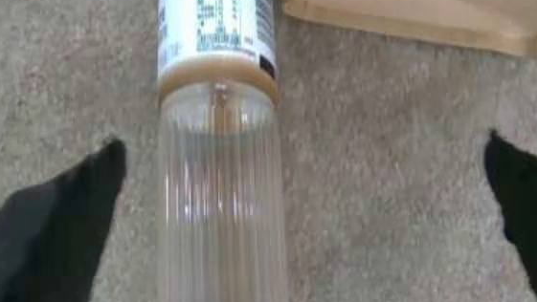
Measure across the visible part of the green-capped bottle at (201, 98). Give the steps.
Real size: about 4.9 cm
Opposite edges: (158, 100), (278, 97)
Apparent size = sqrt((278 - 158)^2 + (100 - 97)^2) = 120 px
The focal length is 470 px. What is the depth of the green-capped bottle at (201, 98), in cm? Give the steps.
Depth = focal length * real size / apparent size = 470 * 4.9 / 120 = 19.2 cm
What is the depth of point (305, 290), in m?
0.217
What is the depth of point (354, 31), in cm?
24.3
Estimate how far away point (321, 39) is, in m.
0.241
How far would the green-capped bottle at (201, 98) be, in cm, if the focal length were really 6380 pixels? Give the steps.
Depth = focal length * real size / apparent size = 6380 * 4.9 / 120 = 260.5 cm
